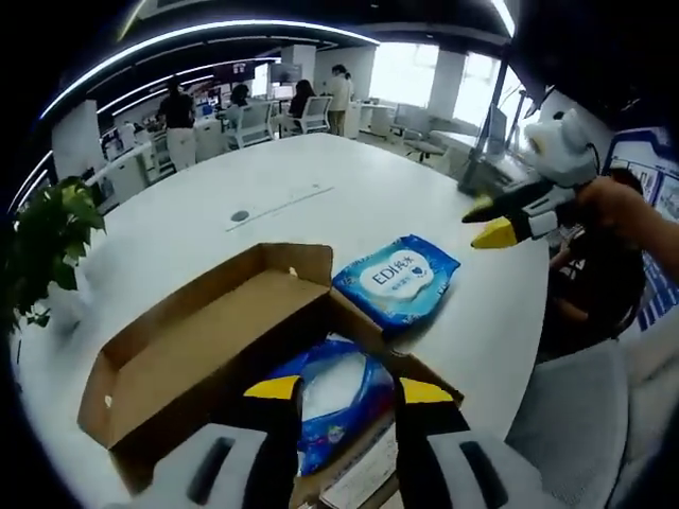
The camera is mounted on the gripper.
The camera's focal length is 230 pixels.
What's the z-distance of the brown cardboard shoe box at (202,355) from the camera? No need to be exact.
16 centimetres
What depth would a depth sensor at the camera report for the white table at (212,223)? No need to be exact.
40 centimetres
Along the viewing direction, how far away is point (432,212)? No need to be exact.
50 centimetres
How far off is the brown cardboard shoe box at (202,355) from the white table at (212,223)? No need to be exact.
35 centimetres
